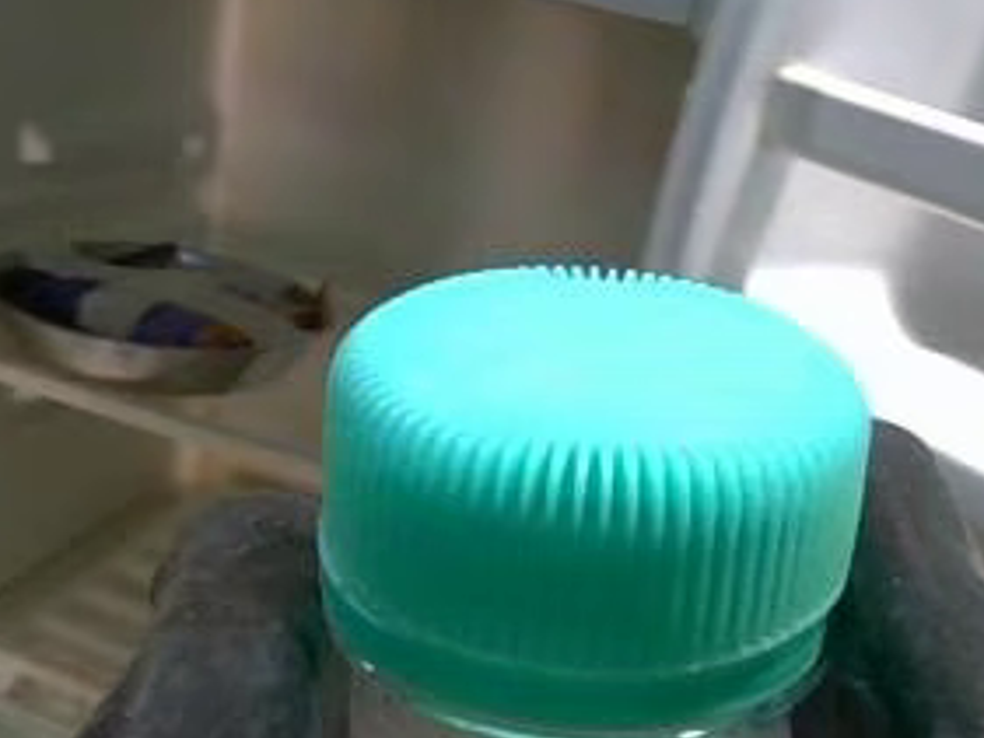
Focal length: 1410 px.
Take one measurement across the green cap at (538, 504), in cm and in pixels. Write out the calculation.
True size ~ 2.8 cm
Opposite edges: (326, 488), (856, 529)
Apparent size = sqrt((856 - 326)**2 + (529 - 488)**2) = 532 px
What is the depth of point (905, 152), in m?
0.248
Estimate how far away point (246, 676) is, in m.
0.068
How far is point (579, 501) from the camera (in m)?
0.065
